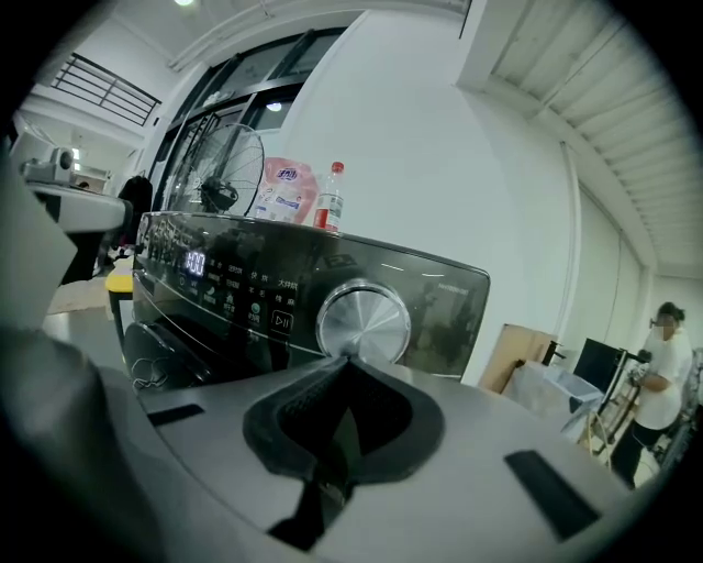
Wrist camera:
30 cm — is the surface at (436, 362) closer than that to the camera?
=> Yes.
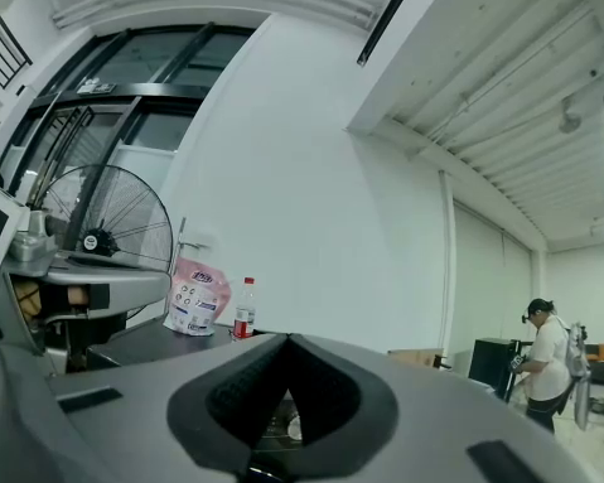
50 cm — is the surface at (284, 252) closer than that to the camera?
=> No.
